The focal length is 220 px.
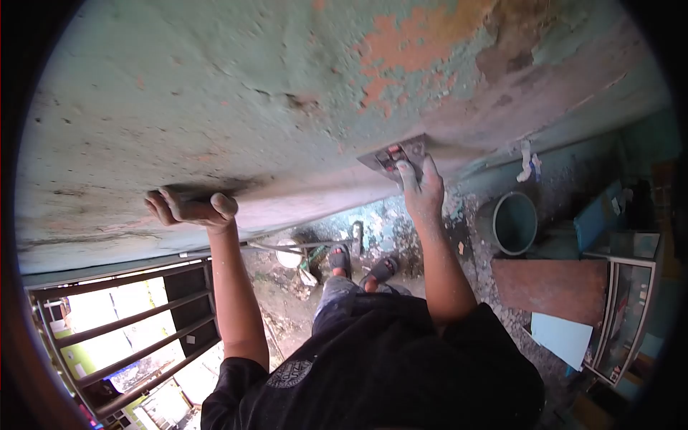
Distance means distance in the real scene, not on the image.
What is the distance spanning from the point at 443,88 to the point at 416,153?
0.473ft

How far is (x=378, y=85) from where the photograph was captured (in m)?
0.13

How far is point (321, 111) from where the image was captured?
5.99 inches

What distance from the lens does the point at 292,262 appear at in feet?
4.51

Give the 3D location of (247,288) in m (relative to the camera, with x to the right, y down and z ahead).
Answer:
(-0.177, 0.134, 0.326)

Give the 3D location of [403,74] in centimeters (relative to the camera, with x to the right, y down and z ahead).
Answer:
(3.4, -9.0, 12.4)

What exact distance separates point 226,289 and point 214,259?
52mm

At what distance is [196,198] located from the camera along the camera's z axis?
22.1 cm

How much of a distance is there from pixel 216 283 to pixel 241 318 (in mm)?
73

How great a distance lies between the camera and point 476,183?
133.1 centimetres

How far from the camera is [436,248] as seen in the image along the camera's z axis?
0.34 metres

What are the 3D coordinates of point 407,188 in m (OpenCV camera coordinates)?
(0.083, -0.031, 0.322)

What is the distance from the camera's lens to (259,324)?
13.36 inches

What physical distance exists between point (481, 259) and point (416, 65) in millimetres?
1537

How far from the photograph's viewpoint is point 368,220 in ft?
4.66

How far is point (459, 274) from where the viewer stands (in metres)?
0.34

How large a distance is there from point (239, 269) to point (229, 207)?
12.9cm

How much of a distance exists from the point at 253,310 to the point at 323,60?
37.9 centimetres
